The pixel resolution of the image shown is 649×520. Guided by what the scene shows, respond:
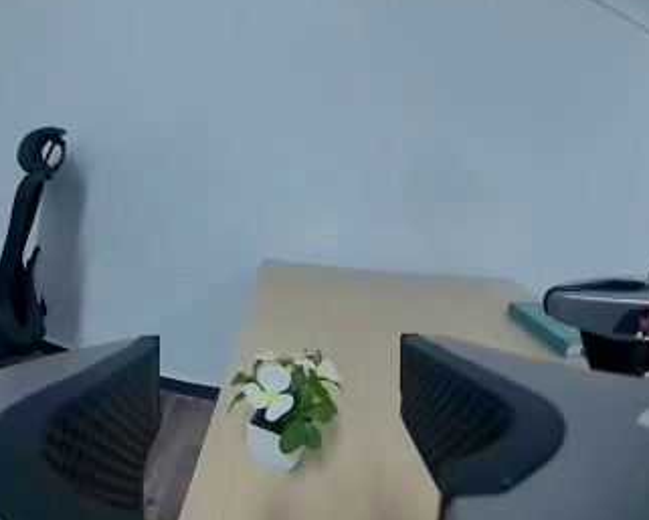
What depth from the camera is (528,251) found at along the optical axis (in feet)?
3.975

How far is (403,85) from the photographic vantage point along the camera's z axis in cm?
97.3

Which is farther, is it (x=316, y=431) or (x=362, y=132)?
(x=362, y=132)

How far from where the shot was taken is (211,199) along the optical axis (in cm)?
103.4

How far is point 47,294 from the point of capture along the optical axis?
1.102 meters

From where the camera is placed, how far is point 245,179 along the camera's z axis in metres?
1.023

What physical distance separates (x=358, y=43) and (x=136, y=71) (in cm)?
84.3

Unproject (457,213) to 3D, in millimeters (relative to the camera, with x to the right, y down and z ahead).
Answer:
(510, -163, 1130)

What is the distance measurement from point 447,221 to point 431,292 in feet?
1.045

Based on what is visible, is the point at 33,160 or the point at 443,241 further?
the point at 443,241

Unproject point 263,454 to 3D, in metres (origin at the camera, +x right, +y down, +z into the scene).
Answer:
(-0.061, 0.221, 0.323)

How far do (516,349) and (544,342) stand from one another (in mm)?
100

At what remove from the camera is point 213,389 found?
4.274 ft

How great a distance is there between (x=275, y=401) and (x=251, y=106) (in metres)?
0.956

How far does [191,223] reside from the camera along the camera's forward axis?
105.6 centimetres

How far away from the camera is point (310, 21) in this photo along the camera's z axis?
871mm

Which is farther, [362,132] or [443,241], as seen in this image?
[443,241]

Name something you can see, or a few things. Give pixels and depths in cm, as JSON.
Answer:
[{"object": "plant", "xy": [282, 405], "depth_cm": 29.6}]
